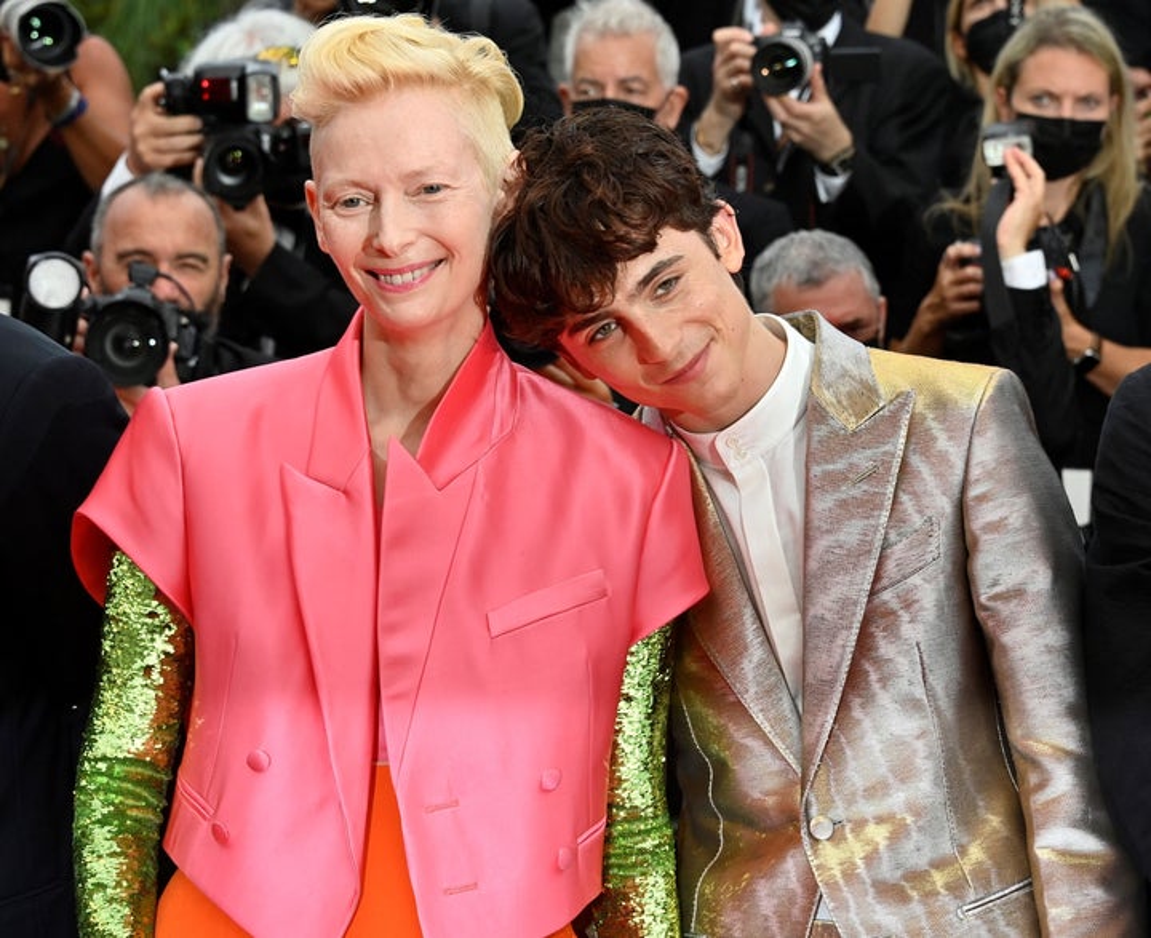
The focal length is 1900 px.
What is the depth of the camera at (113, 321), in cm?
374.8
